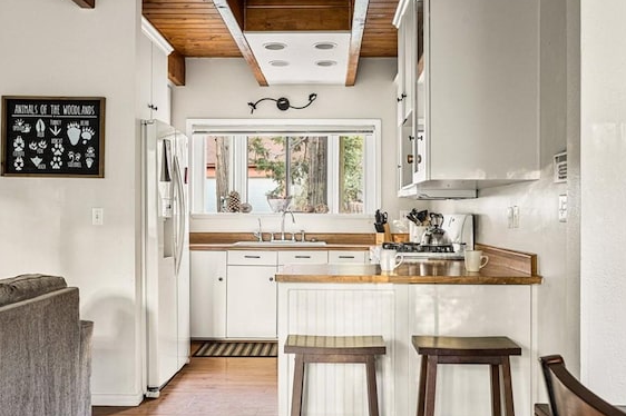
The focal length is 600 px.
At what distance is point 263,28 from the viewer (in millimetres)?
4061

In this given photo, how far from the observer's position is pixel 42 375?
2.47 metres

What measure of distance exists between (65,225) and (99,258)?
288mm

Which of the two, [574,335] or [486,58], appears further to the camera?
[486,58]

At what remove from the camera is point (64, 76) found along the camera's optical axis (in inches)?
142

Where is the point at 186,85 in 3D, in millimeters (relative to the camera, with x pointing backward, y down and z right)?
(-5698, -1164, -1195)

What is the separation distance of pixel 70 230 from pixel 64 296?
105 cm

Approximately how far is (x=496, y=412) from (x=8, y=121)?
3088 mm

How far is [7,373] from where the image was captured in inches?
87.5

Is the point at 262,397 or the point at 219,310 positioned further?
the point at 219,310

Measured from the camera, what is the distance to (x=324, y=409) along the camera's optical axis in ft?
8.90

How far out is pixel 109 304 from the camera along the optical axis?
11.8 ft

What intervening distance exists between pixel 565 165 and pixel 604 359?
0.85 metres

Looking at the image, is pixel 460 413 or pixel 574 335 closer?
pixel 574 335

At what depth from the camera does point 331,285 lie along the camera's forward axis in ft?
8.88

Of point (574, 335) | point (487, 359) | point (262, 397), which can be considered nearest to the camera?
point (574, 335)

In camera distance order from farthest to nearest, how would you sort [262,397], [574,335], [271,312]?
[271,312], [262,397], [574,335]

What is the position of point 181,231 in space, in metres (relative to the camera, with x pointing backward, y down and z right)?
(-4.22, 0.17, -0.92)

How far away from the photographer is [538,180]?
8.95 feet

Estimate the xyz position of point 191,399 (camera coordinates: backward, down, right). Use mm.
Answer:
(-3701, 1175, -746)

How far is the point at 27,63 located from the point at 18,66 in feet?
0.18

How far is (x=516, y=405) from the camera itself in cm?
269

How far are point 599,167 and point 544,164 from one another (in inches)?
32.5
